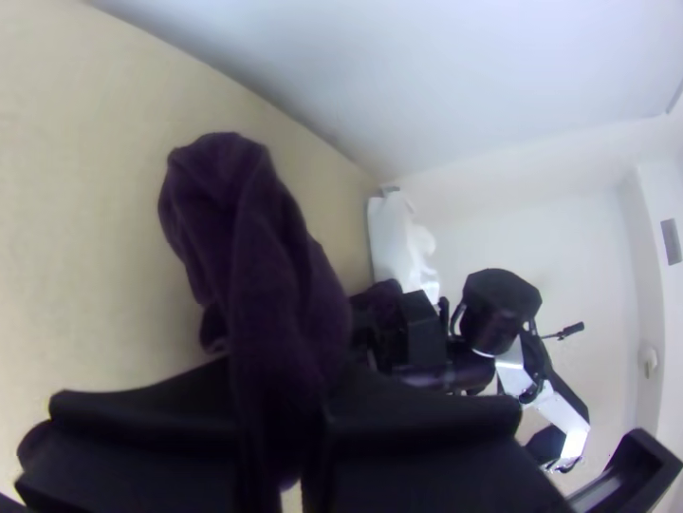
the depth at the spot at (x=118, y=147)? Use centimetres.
Roughly 19.7 centimetres from the viewpoint.
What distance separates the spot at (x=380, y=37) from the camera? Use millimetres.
Somewhere near 504 millimetres.
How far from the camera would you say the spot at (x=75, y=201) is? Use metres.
It's about 0.161 metres away.
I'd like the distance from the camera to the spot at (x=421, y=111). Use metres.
0.763 metres, roughly.
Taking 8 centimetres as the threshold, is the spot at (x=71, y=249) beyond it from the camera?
yes
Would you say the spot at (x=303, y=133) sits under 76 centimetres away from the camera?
yes
